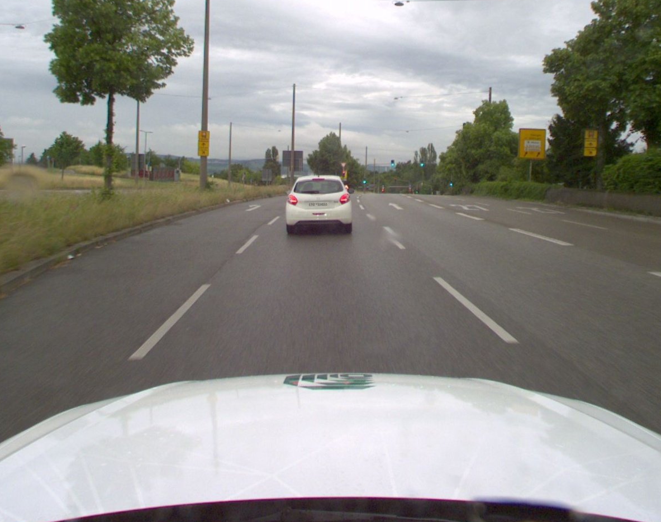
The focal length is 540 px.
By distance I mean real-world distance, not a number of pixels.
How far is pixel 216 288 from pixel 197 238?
6064 millimetres

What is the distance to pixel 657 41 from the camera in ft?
72.7

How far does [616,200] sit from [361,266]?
17.9 metres

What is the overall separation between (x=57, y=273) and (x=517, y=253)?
796 centimetres

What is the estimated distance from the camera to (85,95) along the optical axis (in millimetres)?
17865

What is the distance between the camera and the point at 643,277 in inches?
317

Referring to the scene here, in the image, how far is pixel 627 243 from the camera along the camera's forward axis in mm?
12011

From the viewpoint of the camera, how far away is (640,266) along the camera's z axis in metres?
8.92

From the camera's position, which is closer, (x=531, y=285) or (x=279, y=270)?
(x=531, y=285)

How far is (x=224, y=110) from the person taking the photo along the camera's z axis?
94.8 feet

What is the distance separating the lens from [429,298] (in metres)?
6.71

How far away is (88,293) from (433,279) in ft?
15.2

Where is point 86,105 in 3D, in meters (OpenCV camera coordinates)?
(-8.64, -5.41, 18.38)

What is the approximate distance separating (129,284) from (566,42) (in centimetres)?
2549

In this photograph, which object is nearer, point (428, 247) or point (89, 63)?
point (428, 247)

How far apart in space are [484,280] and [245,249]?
5.03 metres

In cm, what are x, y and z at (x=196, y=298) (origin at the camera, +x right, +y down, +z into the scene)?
(-163, 42, 672)

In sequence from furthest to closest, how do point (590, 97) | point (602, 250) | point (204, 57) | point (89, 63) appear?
1. point (204, 57)
2. point (590, 97)
3. point (89, 63)
4. point (602, 250)

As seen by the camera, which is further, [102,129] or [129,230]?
[102,129]

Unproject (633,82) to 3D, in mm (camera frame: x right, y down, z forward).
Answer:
(13473, -7863, 23390)

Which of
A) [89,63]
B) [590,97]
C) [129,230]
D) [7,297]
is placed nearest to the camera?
[7,297]

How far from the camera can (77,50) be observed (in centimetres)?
1751

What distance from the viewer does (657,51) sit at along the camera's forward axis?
2221 cm
